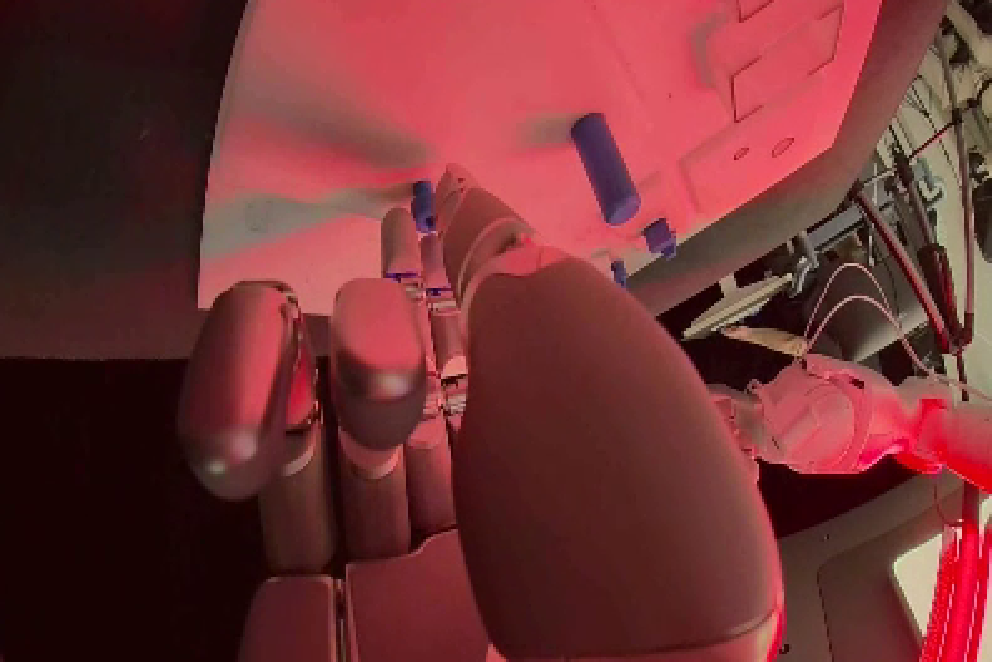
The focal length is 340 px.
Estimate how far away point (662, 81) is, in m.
0.138
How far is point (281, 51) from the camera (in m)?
0.073
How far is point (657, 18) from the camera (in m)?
0.106
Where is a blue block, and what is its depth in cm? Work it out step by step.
Position in the image: (614, 191)
Endpoints: (584, 119), (626, 218)
Apparent span = sqrt((626 - 584)^2 + (218 - 119)^2) = 108 px
True span ≈ 4.0 cm
Distance from the camera = focal length * true span / apparent span = 340 * 4.0 / 108 = 12.6 cm
